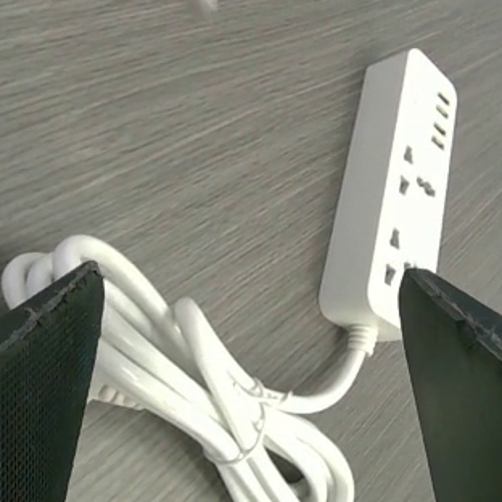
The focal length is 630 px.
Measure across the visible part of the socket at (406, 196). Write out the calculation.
True span ≈ 5.8 cm
Edge pixels: (343, 183), (444, 204)
Span in pixels = sqrt((444 - 343)^2 + (204 - 183)^2) = 103 px
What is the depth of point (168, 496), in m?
0.230
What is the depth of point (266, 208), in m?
0.293
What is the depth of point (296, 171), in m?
0.312
